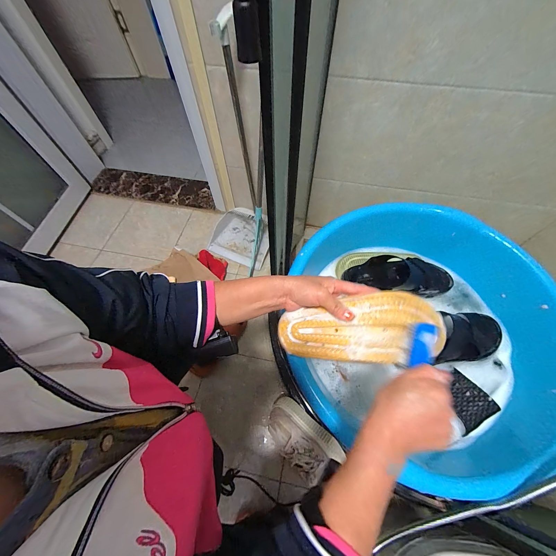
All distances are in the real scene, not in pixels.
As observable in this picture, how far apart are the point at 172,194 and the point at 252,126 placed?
646 mm

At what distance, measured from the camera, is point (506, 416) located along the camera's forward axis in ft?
1.626

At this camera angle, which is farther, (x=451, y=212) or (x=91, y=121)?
(x=91, y=121)

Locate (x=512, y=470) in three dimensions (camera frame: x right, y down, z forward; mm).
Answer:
(379, 311, 389)

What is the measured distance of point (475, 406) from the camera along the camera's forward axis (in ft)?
1.554

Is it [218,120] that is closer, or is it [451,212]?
[451,212]

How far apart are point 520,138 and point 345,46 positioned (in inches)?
20.90

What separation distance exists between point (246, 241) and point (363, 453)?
2.998ft

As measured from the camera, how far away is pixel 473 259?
0.616 meters

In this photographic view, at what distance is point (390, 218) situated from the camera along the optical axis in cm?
62.7

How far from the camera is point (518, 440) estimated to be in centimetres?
44.1

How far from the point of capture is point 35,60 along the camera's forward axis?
1.003 m

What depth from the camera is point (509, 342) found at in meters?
0.574

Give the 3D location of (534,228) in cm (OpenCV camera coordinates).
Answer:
(87.2, -16.9, 81.6)

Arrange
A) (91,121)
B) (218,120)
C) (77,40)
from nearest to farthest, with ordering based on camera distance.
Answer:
1. (218,120)
2. (91,121)
3. (77,40)

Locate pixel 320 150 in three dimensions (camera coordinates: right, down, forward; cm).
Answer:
(13.5, -40.8, 76.9)

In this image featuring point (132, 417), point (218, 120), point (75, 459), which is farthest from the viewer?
point (218, 120)

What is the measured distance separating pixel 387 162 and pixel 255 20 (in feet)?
2.192

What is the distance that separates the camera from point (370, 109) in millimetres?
649

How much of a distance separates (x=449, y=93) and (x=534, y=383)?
68.7 cm

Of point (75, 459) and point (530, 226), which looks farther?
point (530, 226)

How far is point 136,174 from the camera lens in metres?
1.288

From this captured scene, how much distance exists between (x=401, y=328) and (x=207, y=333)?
281 millimetres
